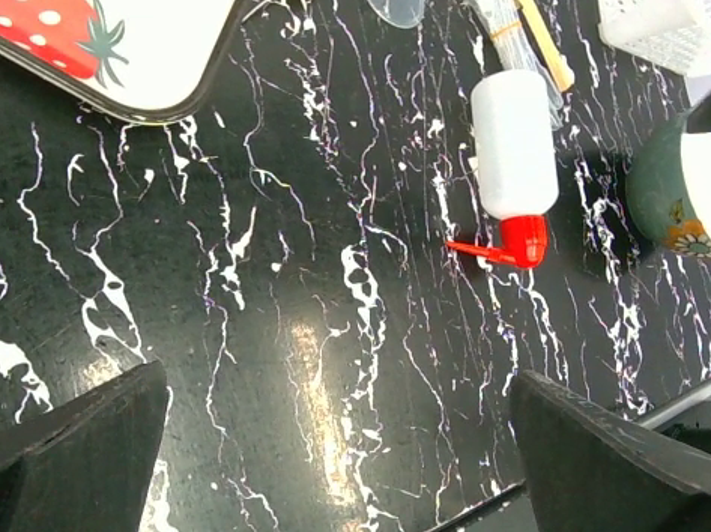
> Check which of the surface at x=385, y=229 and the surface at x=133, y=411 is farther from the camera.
It's the surface at x=385, y=229.
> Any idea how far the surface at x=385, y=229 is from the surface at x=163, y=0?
They're about 0.199 m apart.
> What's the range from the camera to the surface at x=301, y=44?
The camera is 0.408 m from the surface at x=301, y=44.
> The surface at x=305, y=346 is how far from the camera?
About 0.364 m from the camera.
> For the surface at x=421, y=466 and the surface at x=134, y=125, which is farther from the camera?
Probably the surface at x=421, y=466.
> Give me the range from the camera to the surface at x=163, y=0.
It's about 0.348 m away.
